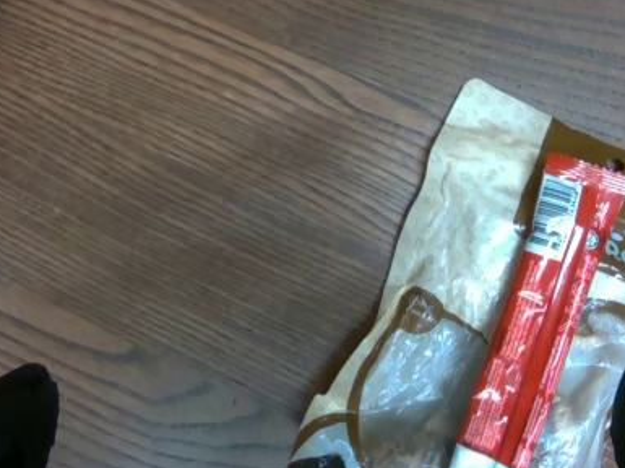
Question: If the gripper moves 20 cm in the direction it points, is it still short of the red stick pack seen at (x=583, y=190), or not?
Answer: Nope.

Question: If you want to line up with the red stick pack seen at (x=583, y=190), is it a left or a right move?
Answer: Right.

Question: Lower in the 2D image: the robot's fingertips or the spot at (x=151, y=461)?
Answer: The spot at (x=151, y=461).

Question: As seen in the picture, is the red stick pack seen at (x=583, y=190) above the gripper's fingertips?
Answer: Yep.

